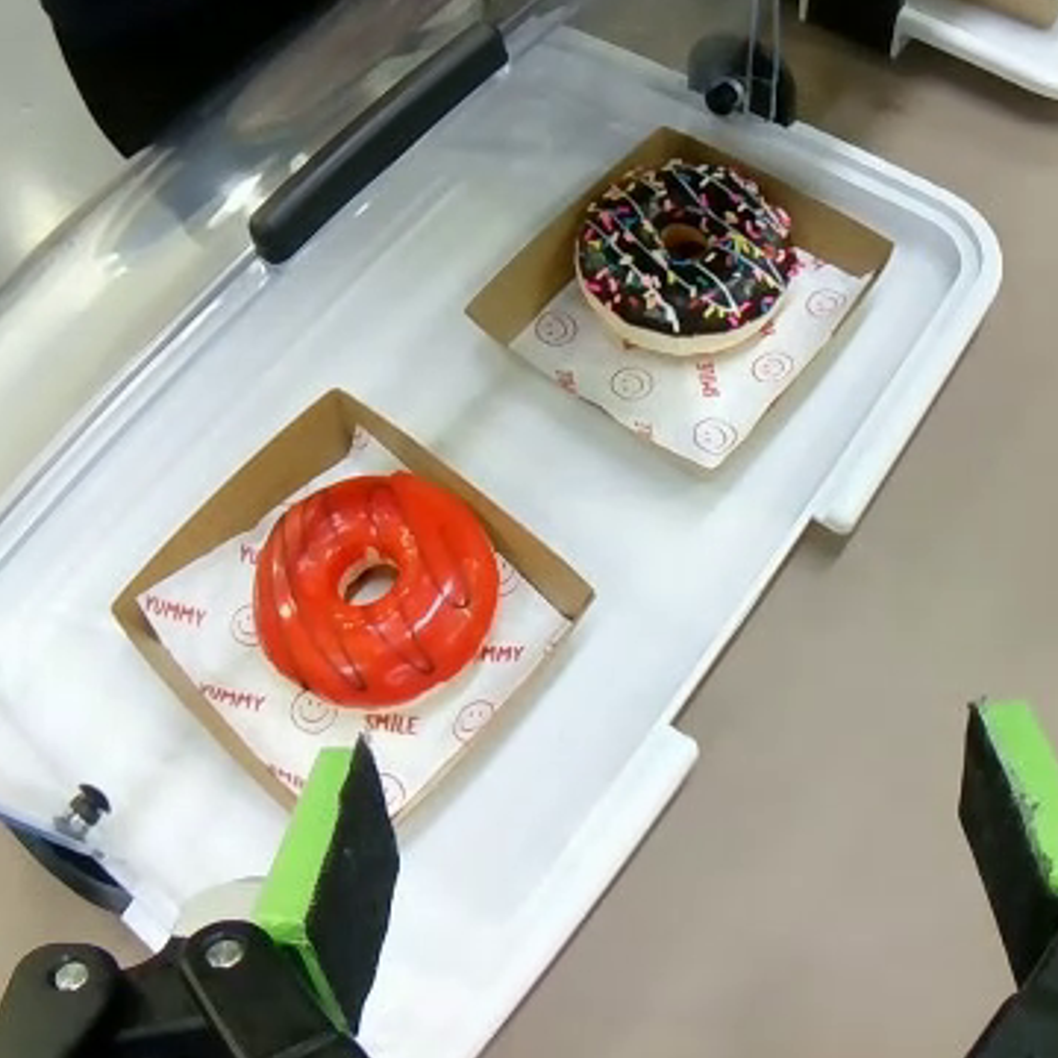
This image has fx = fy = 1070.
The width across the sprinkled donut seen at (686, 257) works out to 9.1 cm.
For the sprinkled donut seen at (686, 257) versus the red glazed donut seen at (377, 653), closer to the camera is the red glazed donut.
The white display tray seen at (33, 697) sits 37.7 cm from the camera.
